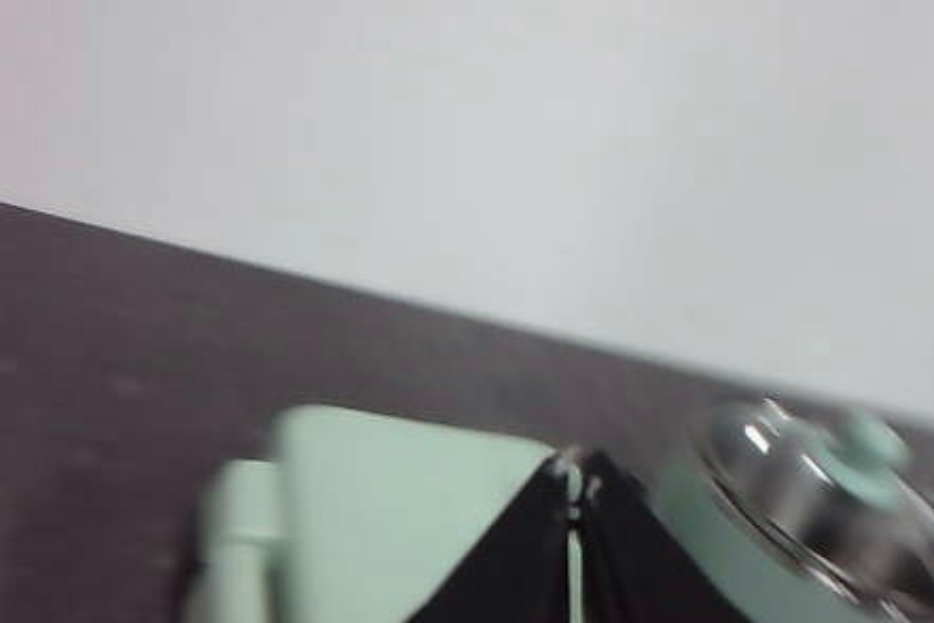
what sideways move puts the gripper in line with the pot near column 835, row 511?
To line the gripper up with the pot near column 835, row 511, it needs to move 13.2 cm right.

